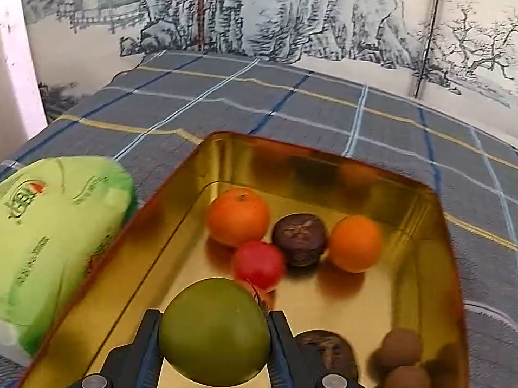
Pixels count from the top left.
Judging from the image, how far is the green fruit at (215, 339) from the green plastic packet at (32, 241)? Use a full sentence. distance from the green fruit at (215, 339) to the green plastic packet at (32, 241) is roughly 0.109 m
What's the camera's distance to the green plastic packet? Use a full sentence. The green plastic packet lies at roughly 0.147 m from the camera.
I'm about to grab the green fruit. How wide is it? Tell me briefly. The true width of the green fruit is 0.036 m.
